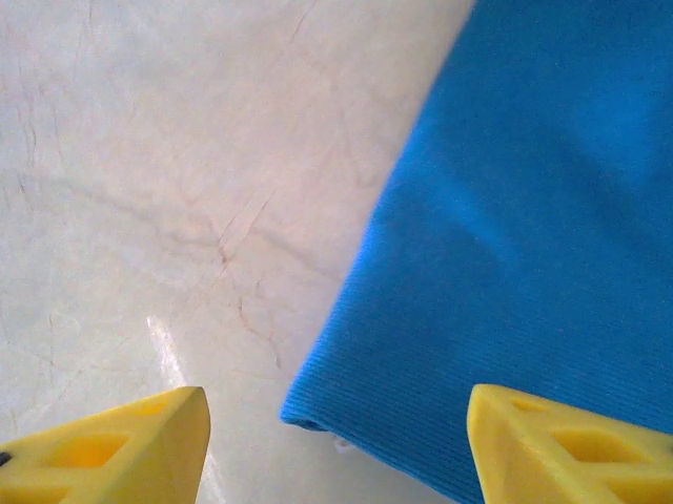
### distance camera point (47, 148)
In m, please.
roughly 0.212m

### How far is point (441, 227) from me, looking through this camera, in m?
roughly 0.156m

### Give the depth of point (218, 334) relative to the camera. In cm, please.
roughly 16.7cm

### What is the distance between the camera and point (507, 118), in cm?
roughly 17.1cm

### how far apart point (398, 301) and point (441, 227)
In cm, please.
roughly 3.4cm

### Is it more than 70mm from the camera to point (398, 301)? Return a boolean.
true

